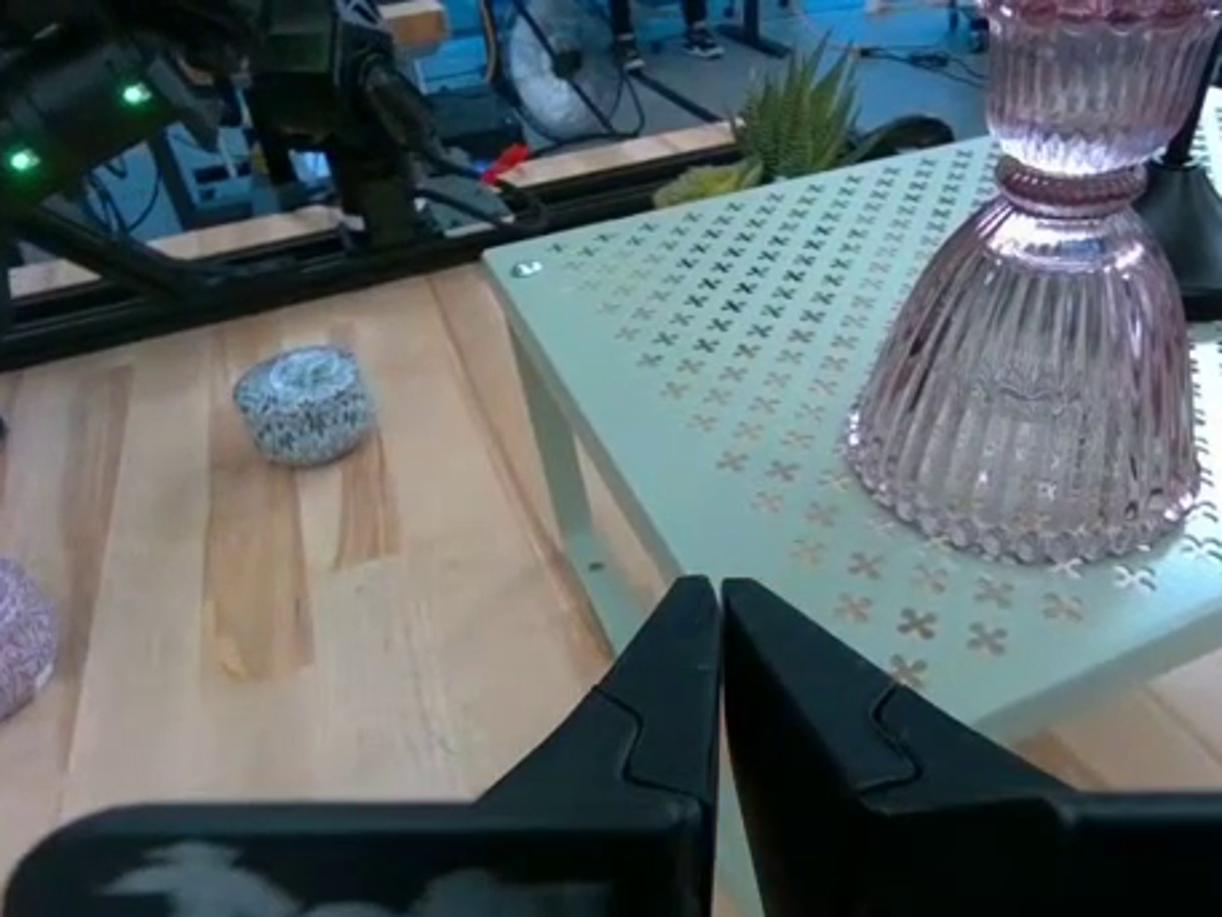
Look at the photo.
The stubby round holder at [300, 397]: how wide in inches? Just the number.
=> 2.3
